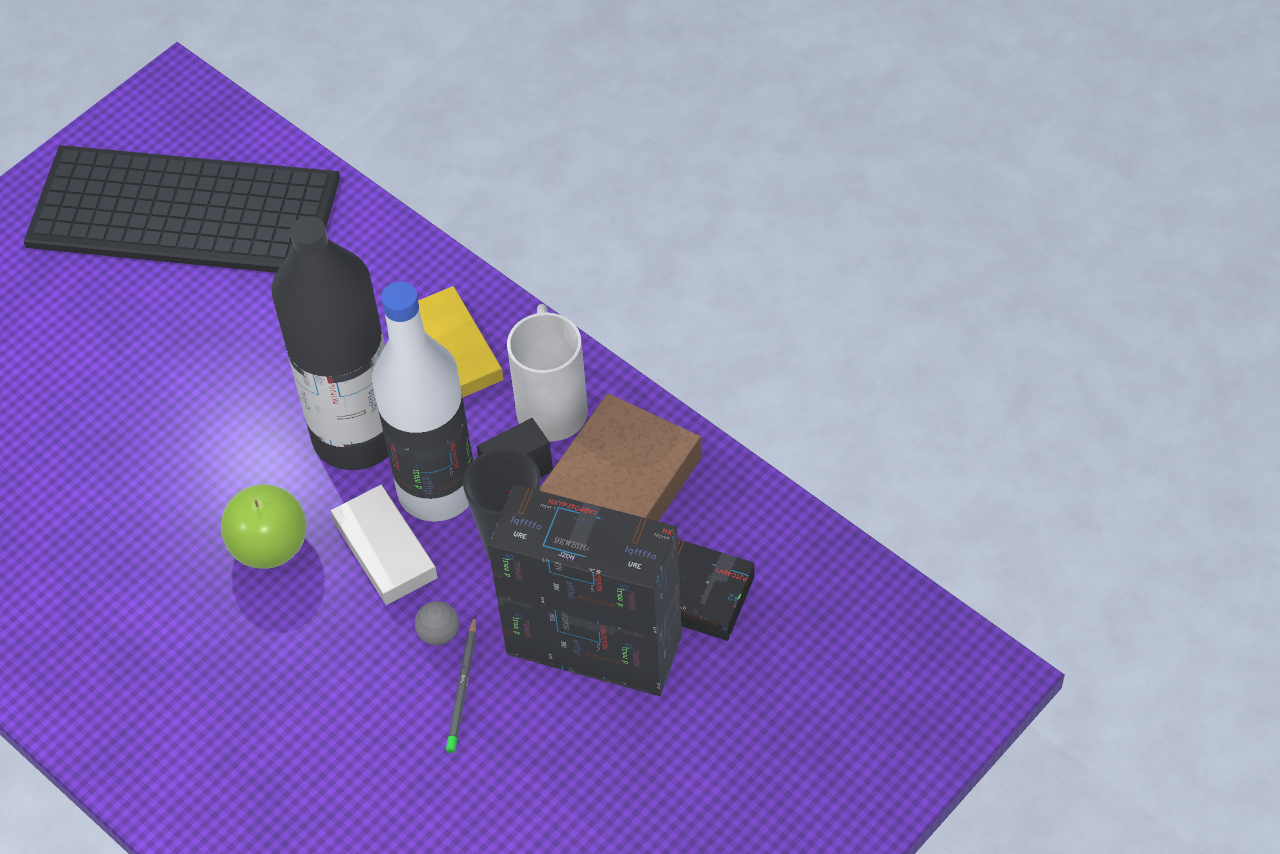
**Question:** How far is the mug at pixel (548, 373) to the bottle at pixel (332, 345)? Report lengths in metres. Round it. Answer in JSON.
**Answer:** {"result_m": 0.2}

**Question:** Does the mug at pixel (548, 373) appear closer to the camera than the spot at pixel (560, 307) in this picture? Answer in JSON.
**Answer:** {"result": true}

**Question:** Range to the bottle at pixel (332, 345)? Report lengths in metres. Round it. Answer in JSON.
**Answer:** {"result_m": 2.1}

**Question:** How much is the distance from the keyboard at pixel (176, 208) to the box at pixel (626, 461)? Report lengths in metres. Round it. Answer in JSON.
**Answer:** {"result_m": 0.6}

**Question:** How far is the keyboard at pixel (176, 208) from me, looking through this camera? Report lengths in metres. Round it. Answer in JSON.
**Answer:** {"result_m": 2.4}

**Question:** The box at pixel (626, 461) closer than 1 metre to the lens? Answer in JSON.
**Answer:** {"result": false}

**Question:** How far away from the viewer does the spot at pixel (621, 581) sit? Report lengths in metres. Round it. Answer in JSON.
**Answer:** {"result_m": 2.0}

